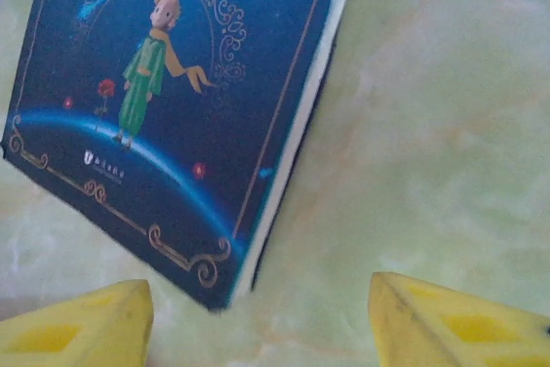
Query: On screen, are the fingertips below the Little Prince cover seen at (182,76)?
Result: yes
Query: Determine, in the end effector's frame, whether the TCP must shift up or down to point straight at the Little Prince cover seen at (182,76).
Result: up
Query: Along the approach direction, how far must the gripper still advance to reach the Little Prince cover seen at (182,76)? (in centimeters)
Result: 6.3
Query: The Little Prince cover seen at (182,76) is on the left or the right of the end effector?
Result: left
